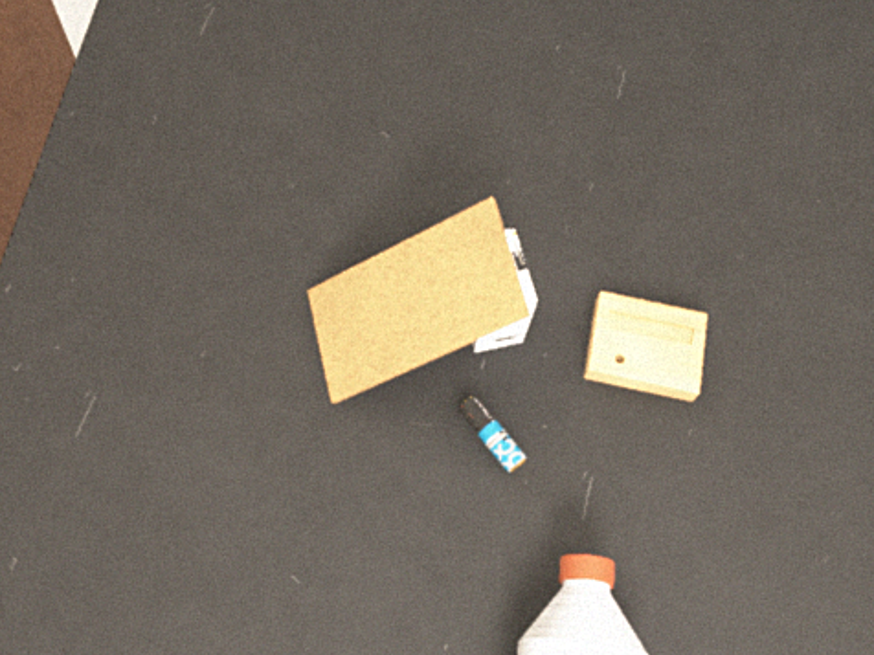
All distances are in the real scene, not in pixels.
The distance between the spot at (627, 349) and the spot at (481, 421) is 106 mm.
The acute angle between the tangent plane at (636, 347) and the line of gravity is 90 deg.
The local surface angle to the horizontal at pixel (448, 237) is 35 deg.
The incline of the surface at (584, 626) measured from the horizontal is 36 deg.
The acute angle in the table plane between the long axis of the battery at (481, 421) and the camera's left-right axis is 52 deg.
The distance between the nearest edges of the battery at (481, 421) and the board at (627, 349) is 66 mm.
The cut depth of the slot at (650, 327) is 4 mm.
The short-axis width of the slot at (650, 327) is 12 mm.
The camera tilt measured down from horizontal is 67 deg.
